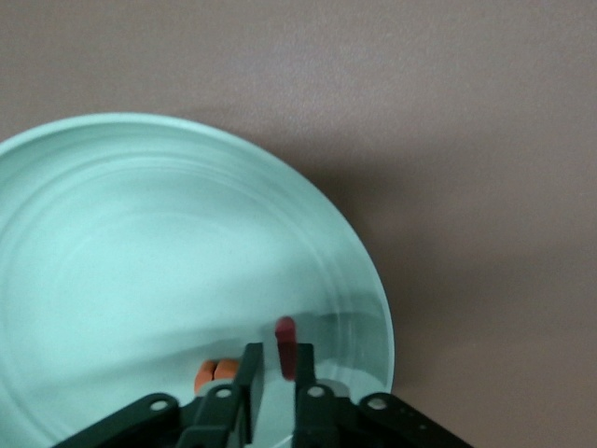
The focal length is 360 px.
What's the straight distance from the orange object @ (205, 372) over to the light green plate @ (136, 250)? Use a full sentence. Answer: Between the orange object @ (205, 372) and the light green plate @ (136, 250), the distance is 6.2cm.
